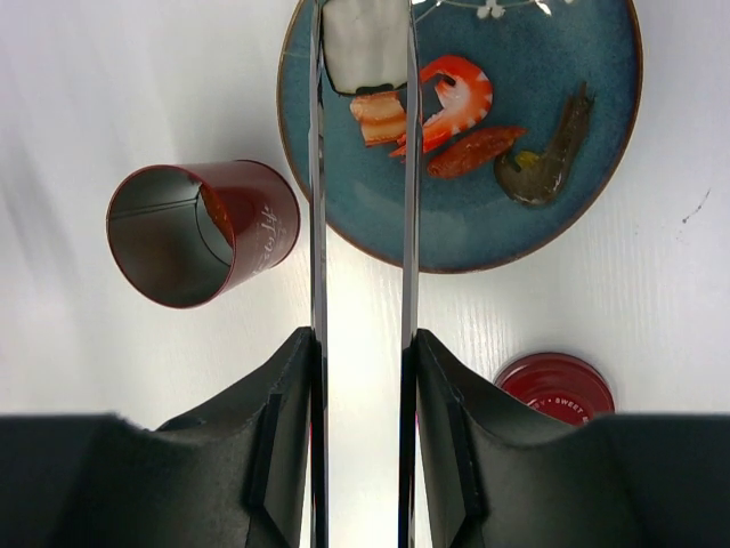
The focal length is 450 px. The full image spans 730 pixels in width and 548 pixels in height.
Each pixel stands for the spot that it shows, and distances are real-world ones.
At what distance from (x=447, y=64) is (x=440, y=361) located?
22.5cm

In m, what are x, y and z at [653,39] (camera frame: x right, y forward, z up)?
(0.167, 0.259, 0.141)

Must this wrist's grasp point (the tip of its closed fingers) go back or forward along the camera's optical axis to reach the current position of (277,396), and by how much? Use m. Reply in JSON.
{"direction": "back", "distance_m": 0.061}

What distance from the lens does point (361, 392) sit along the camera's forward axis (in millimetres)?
365

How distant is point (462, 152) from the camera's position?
275 mm

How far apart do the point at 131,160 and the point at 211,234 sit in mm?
89

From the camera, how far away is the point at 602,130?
25.7cm

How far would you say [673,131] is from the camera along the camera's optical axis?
269 mm

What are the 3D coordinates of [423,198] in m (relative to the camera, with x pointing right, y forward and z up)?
(0.036, 0.302, 0.054)

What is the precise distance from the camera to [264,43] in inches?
12.17

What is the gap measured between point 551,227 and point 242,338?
256 millimetres

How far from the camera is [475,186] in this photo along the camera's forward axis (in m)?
0.294

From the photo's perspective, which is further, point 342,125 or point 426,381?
point 342,125

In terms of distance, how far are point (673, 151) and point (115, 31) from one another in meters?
0.397

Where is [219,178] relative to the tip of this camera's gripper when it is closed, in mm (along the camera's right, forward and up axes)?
(-85, 110, 78)

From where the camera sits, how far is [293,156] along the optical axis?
296 mm

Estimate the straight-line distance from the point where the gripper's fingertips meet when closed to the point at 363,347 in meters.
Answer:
0.208

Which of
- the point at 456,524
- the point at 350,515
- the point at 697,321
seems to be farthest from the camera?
the point at 350,515

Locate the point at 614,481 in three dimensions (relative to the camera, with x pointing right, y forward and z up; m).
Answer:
(0.019, 0.034, -0.016)

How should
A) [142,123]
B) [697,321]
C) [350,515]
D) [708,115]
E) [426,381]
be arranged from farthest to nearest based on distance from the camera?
[350,515]
[142,123]
[697,321]
[708,115]
[426,381]

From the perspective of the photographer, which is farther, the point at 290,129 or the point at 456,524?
the point at 290,129

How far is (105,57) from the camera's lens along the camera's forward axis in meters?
0.338

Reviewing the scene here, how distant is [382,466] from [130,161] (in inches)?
12.85

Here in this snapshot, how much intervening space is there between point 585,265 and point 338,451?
0.820 ft

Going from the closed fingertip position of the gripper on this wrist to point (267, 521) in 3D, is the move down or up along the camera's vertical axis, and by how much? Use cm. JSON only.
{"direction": "down", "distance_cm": 2.2}

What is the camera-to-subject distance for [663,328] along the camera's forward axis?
0.301 meters
